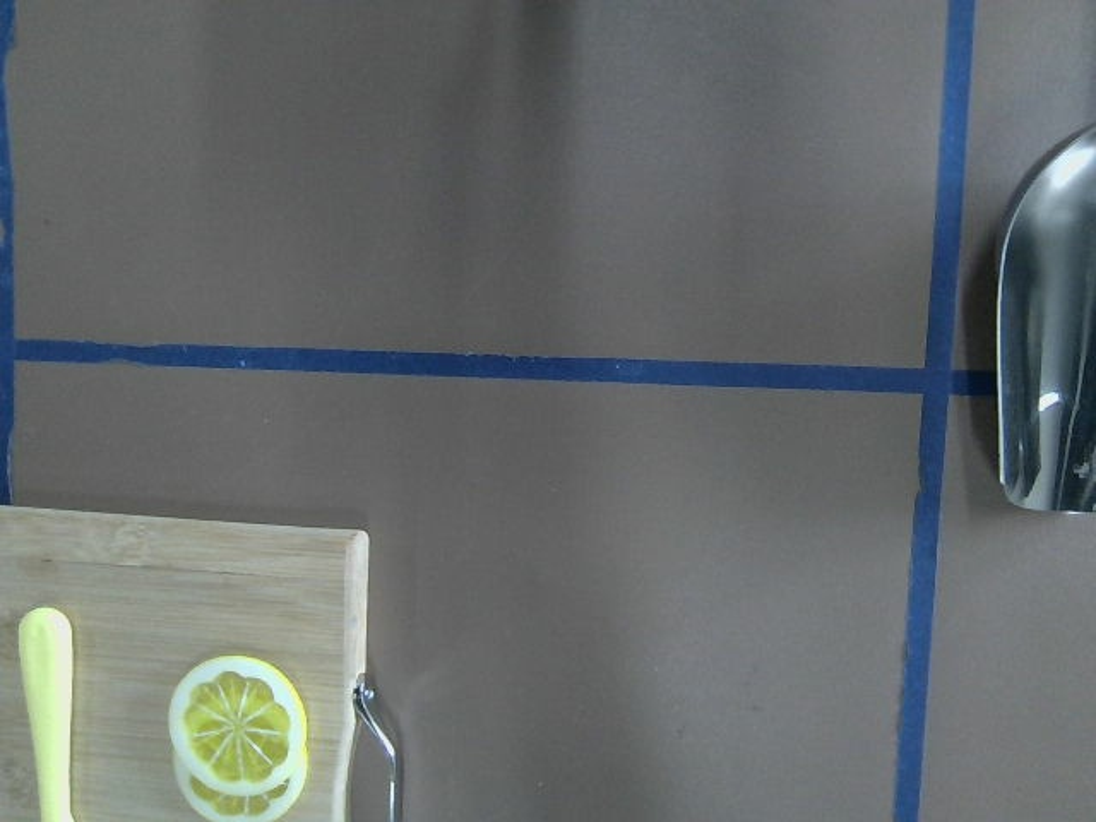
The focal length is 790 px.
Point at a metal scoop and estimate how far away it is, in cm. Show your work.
Position in the image: (1048, 244)
Opposite edges: (1046, 158), (1046, 509)
Span in the image = 509 - 158 = 351 px
Real span ≈ 12.9 cm
Depth = focal length × real span / span in the image = 790 × 12.9 / 351 = 29.0 cm
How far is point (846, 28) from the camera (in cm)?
30.9
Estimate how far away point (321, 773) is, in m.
0.333
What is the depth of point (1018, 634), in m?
0.317
